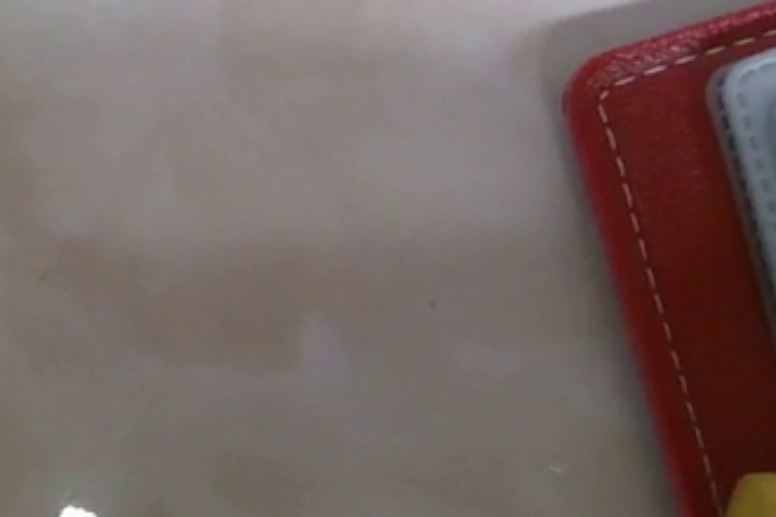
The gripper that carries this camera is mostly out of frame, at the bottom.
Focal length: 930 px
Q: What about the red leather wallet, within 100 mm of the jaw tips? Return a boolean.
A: true
